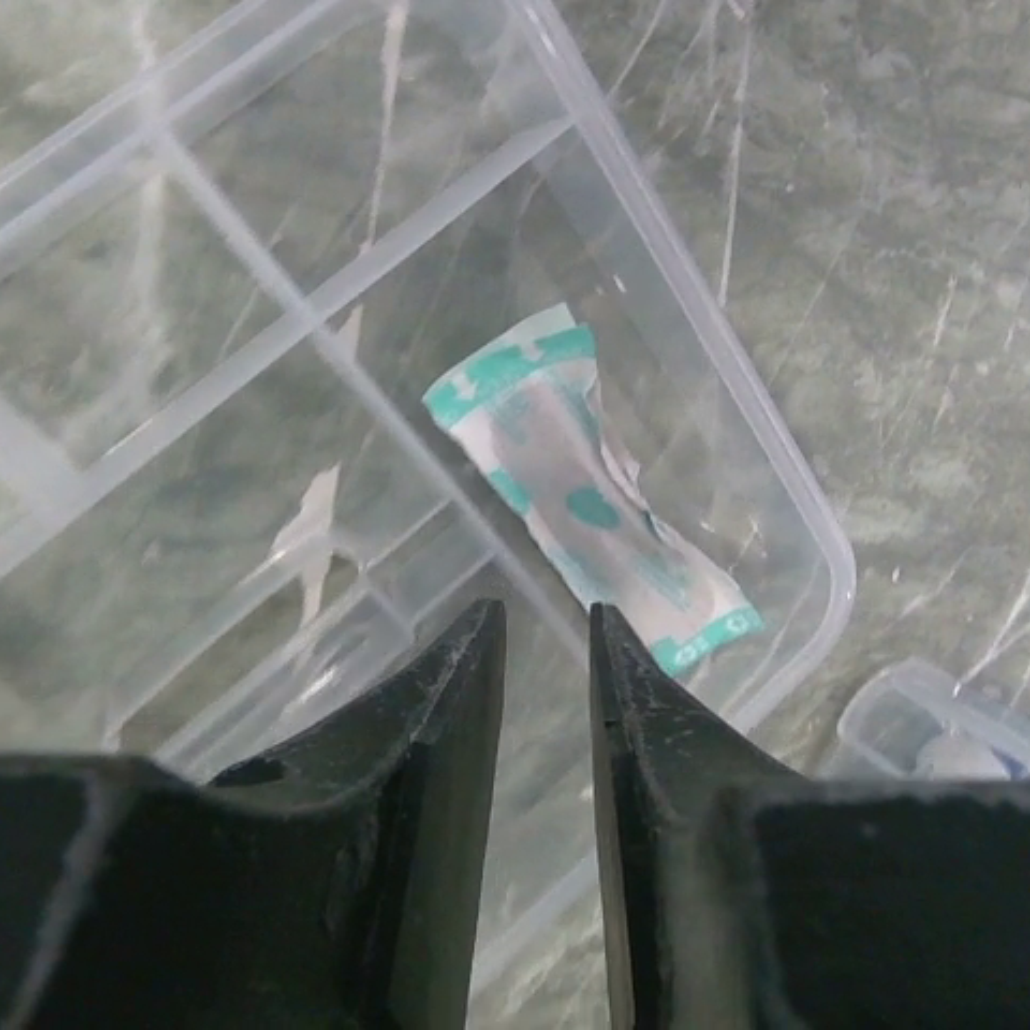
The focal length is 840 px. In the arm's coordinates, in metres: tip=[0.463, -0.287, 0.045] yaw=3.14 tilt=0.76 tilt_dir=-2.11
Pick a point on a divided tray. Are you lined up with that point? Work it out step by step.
Divided tray: at (601, 153)
Spot straight below the gripper: (524, 580)
Offset right in the picture ≈ 0.016 m
Offset up in the picture ≈ 0.084 m
Picture right, in the arm's axes = (cos(yaw), sin(yaw)) = (cos(3.14), sin(3.14)) = (-1.000, 0.002)
Picture up, in the arm's axes = (-sin(yaw), cos(yaw)) = (-0.002, -1.000)
Move = offset right × picture right + offset up × picture up = 0.016 × (-1.000, 0.002) + 0.084 × (-0.002, -1.000) = (-0.016, -0.084) m
New position = tip + move = (0.463, -0.287) + (-0.016, -0.084) = (0.447, -0.371) m
Distance to move = √((-0.016)² + (-0.084)²) = 0.086 m
Lined up (within 0.02 m)? 0.086 ≥ 0.02, so no
